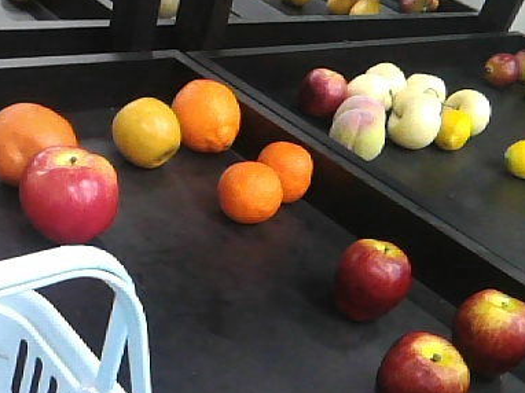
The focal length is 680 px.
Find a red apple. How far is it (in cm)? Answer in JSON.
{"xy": [69, 193], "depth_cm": 63.4}
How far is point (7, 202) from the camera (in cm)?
71.9
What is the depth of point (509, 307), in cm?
65.6
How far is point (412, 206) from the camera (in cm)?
80.0
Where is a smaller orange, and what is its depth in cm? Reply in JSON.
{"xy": [250, 188], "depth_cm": 76.4}
